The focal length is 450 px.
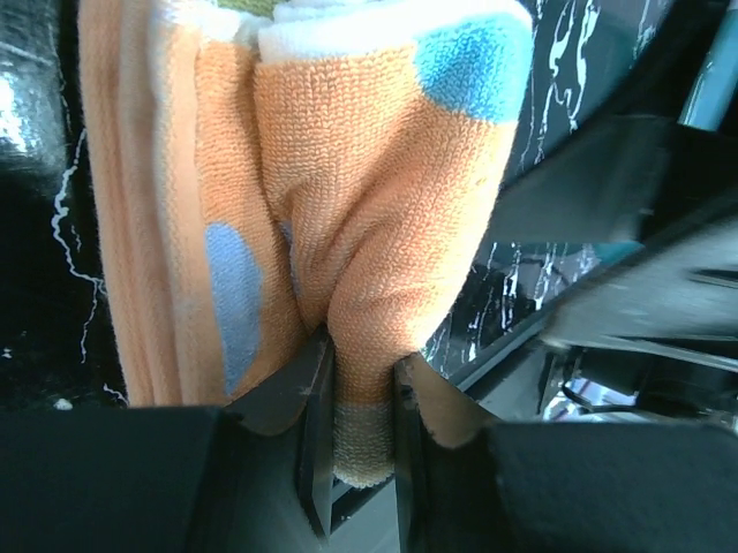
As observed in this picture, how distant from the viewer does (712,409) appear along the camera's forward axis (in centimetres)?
37.2

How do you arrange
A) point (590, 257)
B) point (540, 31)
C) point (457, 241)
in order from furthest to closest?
1. point (590, 257)
2. point (540, 31)
3. point (457, 241)

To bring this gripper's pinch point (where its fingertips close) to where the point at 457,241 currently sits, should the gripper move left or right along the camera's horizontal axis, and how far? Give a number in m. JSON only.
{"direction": "right", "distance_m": 0.023}

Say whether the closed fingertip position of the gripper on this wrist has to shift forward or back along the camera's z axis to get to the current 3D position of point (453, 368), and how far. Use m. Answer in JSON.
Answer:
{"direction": "forward", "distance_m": 0.120}

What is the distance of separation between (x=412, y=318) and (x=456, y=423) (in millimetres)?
41

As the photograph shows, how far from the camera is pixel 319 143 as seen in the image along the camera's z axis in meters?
0.10

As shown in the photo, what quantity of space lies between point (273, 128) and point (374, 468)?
9.1 cm

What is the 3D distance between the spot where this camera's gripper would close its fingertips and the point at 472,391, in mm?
180

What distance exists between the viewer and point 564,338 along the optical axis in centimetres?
12.0

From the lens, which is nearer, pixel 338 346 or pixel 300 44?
pixel 300 44

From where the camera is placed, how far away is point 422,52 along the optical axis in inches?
3.67

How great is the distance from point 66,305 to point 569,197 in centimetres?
16.9

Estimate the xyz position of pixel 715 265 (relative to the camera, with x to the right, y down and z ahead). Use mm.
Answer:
(86, -4, 110)

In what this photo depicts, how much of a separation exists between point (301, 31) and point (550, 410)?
45.4 cm

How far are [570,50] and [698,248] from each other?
0.655ft

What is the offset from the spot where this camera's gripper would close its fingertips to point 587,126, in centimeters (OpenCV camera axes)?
(8.3, -7.7, 1.8)

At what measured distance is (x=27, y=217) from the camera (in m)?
0.09

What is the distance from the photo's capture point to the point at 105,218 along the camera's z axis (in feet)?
0.31

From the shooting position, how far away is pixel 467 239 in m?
0.11

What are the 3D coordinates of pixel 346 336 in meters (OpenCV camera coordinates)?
(-0.006, 0.014, 0.114)

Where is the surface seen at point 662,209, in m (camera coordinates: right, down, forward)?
(0.118, -0.029, 0.180)

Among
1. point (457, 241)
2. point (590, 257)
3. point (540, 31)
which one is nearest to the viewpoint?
point (457, 241)

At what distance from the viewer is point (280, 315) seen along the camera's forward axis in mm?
123

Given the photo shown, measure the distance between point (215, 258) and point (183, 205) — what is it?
15mm

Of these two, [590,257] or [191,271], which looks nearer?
[191,271]

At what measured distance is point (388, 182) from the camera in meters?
0.11

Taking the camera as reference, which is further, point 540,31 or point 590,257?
point 590,257
